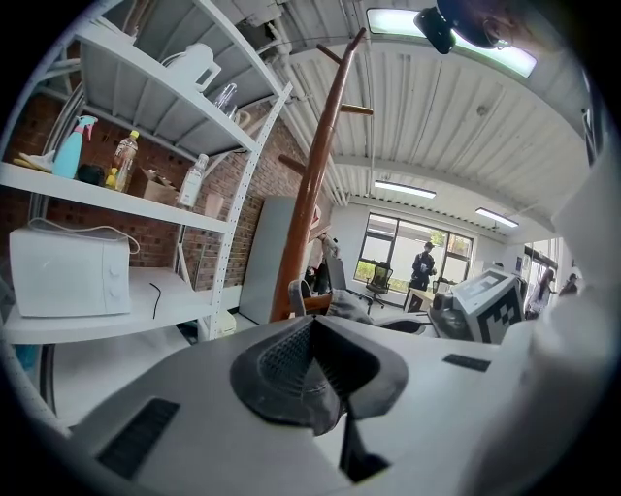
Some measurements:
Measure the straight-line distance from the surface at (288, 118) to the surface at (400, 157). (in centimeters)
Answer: 185.1
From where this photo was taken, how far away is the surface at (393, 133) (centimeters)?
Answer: 159.0
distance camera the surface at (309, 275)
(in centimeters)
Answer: 278.5
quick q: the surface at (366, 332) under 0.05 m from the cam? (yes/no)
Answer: No
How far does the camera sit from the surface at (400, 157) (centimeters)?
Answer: 200.9
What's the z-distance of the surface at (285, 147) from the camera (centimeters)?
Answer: 176.4
